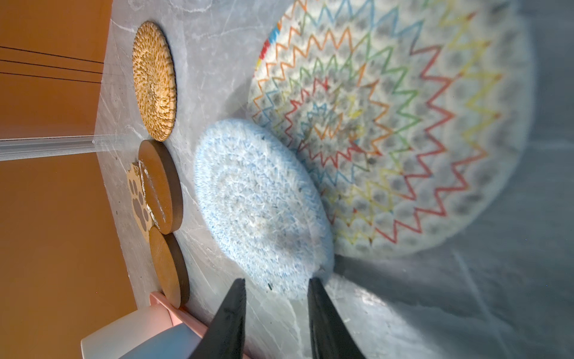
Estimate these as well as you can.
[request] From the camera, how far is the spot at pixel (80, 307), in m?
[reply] About 0.590 m from the camera.
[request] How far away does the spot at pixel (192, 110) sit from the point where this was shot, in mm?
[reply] I'd estimate 169 mm.
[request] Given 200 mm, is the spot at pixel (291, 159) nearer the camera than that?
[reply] yep
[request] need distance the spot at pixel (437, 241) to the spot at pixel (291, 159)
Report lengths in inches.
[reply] The distance is about 2.3 in.
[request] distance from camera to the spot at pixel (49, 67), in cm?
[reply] Its depth is about 36.9 cm.
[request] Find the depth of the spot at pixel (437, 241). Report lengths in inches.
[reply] It's roughly 2.6 in from the lens.
